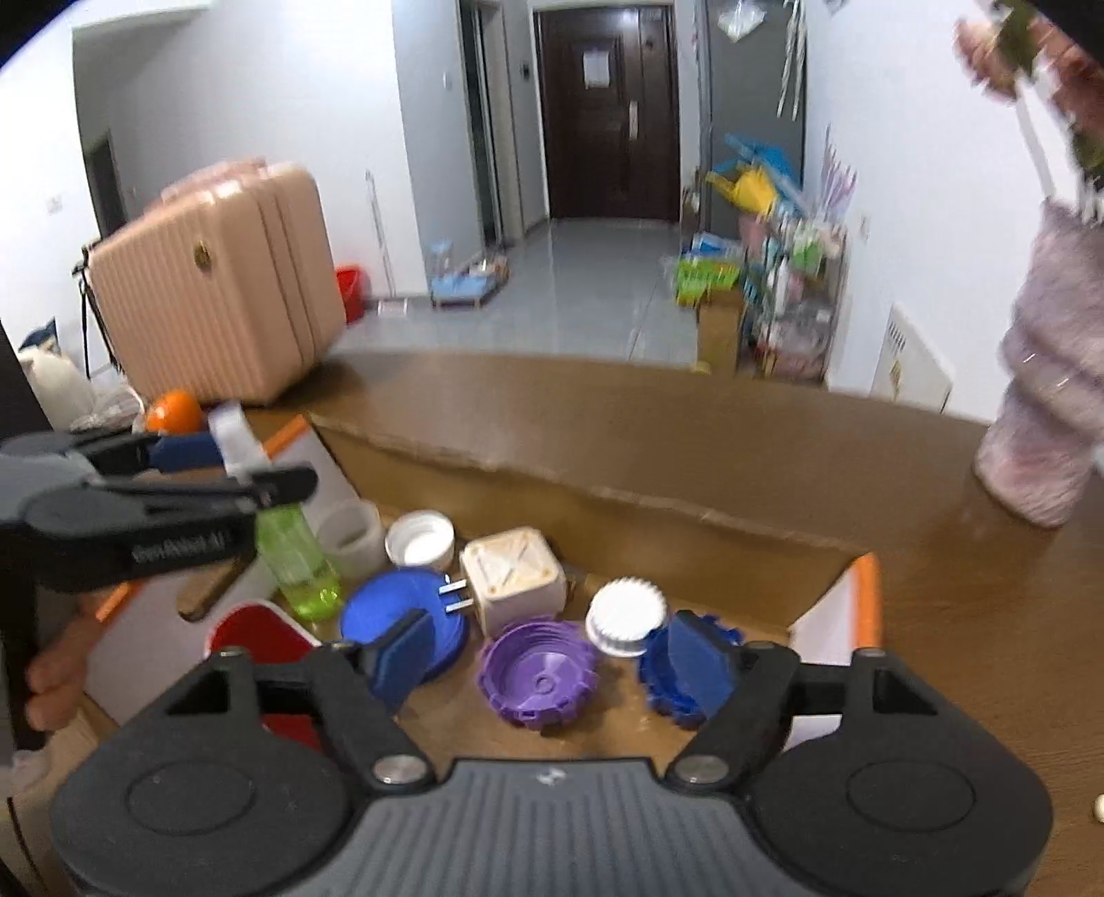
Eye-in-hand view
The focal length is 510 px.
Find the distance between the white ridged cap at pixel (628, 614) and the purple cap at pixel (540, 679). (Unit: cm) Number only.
5.4
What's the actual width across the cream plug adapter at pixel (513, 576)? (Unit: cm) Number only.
4.5
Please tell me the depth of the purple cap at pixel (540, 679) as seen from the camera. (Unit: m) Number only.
0.214
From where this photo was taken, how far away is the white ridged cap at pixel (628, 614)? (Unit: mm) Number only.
240
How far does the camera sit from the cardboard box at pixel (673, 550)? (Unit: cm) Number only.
23.8
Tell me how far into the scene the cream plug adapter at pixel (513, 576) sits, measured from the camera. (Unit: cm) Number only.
24.0
